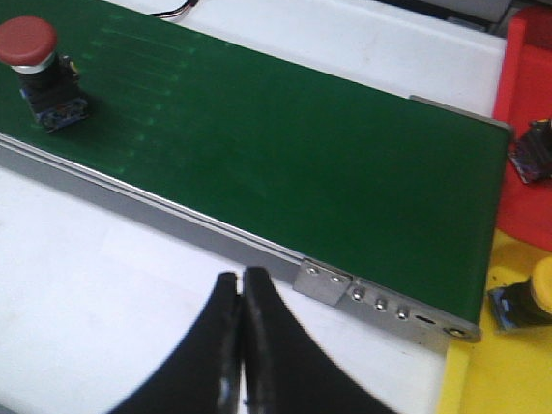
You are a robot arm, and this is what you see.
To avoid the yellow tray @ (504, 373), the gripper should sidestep left.
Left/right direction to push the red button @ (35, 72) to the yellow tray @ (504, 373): right.
